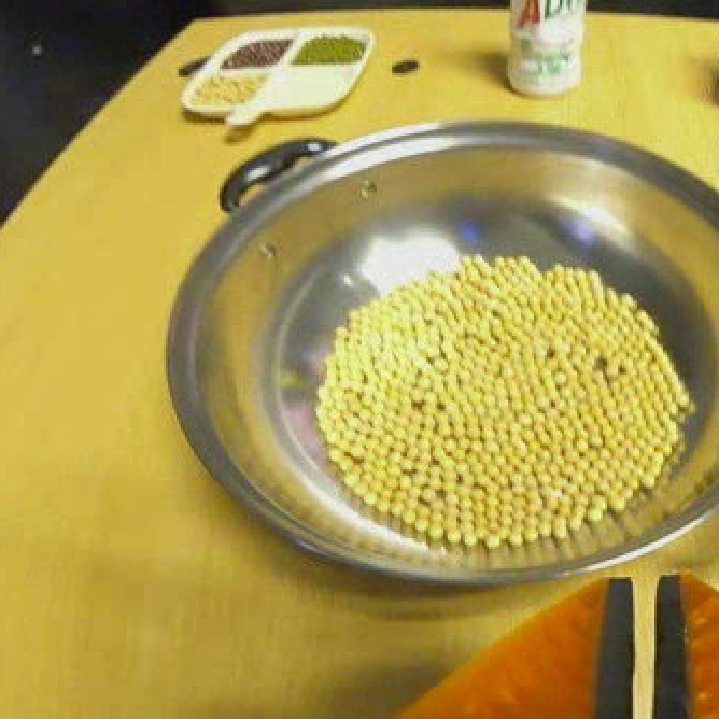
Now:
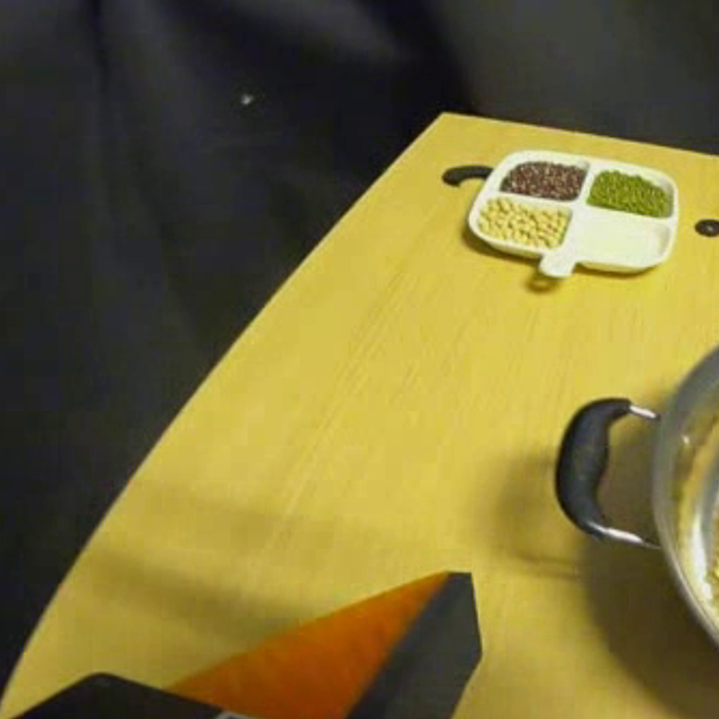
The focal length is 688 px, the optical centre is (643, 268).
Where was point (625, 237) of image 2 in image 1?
[314, 85]
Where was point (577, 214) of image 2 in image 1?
[275, 74]
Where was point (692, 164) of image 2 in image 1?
[405, 19]
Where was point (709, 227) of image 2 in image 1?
[404, 66]
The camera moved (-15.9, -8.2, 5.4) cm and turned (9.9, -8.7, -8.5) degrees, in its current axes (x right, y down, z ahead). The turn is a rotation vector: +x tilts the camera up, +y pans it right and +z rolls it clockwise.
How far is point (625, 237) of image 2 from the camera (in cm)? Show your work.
Same point in image 1: (314, 85)
Lens distortion: too large to triangulate
Depth by eye ≈ 51.6 cm
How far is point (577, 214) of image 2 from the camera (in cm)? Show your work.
Same point in image 1: (275, 74)
Lens distortion: too large to triangulate
Depth by eye ≈ 53.1 cm
